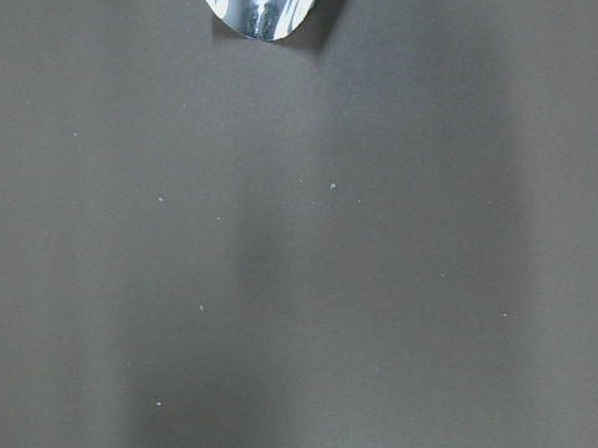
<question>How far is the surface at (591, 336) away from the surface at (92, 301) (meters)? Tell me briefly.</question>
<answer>Straight line: 0.285 metres.</answer>
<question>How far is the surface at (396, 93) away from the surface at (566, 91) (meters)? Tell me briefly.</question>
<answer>Straight line: 0.097 metres.</answer>
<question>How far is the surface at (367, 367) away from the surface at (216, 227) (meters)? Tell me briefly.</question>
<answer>Straight line: 0.119 metres.</answer>
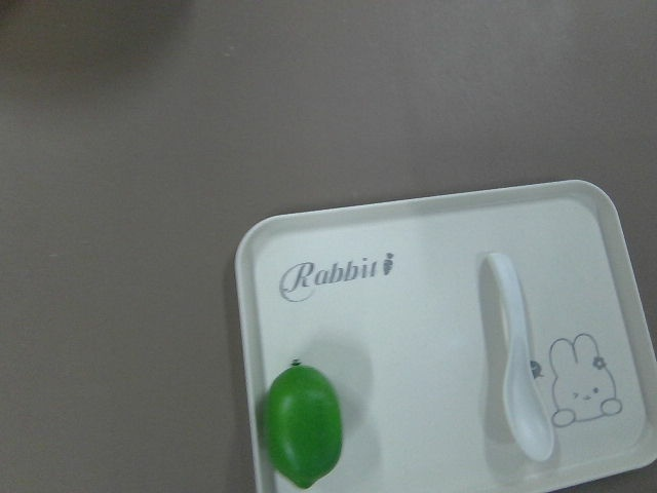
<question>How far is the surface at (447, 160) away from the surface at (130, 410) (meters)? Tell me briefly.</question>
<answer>Straight line: 0.298 metres.</answer>
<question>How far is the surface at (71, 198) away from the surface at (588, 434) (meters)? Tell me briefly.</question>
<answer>Straight line: 0.417 metres.</answer>
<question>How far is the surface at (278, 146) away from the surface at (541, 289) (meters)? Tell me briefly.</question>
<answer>Straight line: 0.235 metres.</answer>
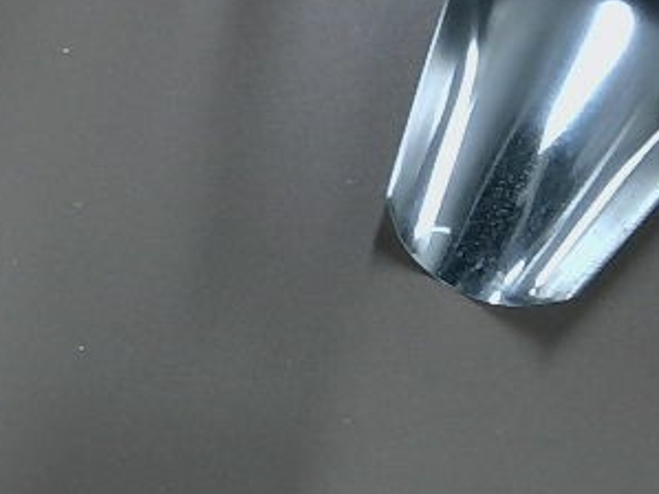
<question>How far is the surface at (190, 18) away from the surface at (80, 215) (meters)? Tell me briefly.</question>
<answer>Straight line: 0.079 metres.</answer>
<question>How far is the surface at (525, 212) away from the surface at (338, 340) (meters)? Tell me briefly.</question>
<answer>Straight line: 0.074 metres.</answer>
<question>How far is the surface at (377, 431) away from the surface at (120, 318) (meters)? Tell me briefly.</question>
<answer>Straight line: 0.094 metres.</answer>
